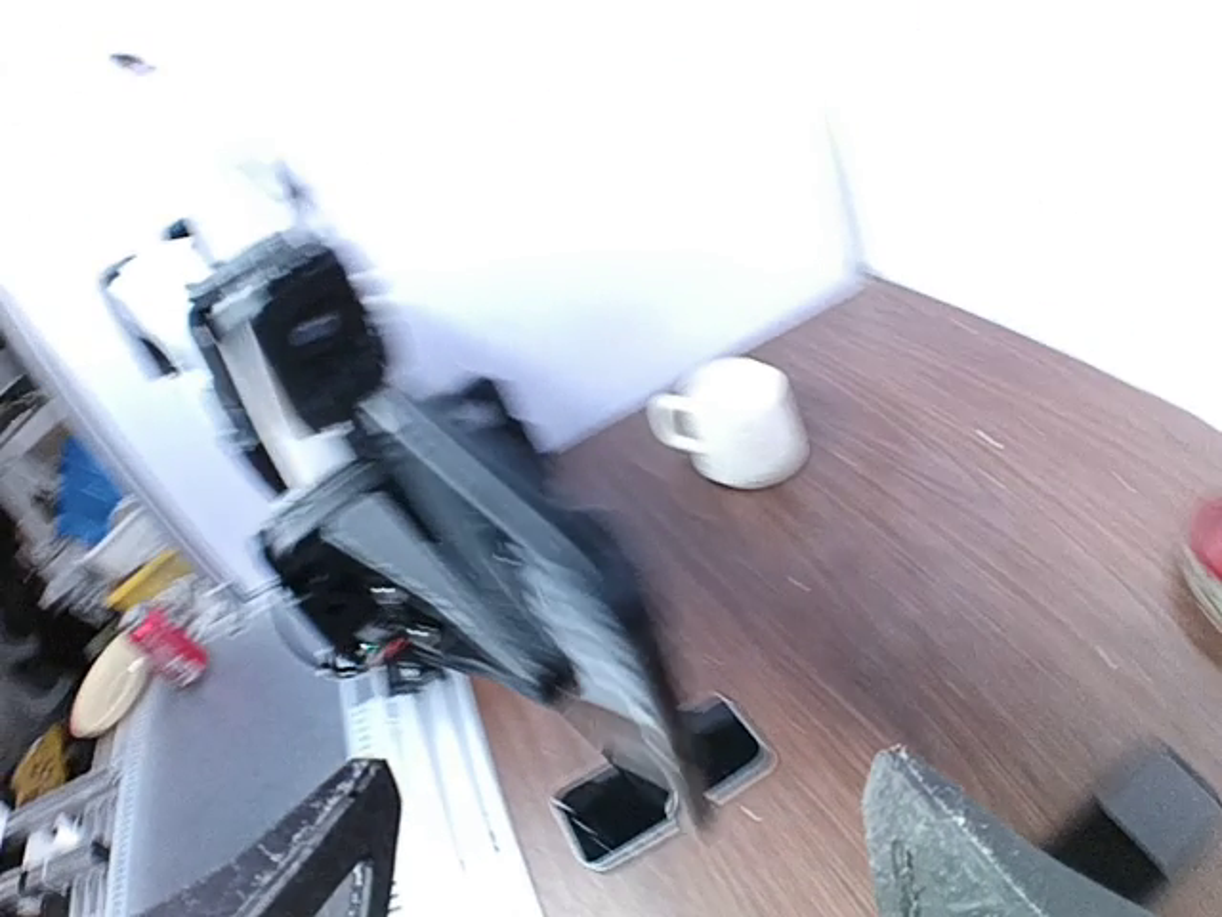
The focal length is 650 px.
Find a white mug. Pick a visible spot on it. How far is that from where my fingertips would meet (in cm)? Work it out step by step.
Where the fingertips would meet: at (631, 801), depth ≈ 9.2 cm
White mug: at (736, 419), depth ≈ 57.3 cm
Forward = object depth − fingertip depth = 57.3 − 9.2 = 48.1 cm
Right of the fingertips ≈ 10.1 cm
Down from the fingertips ≈ -8.6 cm
Distance = √(forward² + right² + down²) = √(48.1² + 10.1² + (-8.6)²) = 49.9 cm
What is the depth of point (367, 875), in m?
0.077
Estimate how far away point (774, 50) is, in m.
0.722
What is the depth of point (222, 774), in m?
0.527
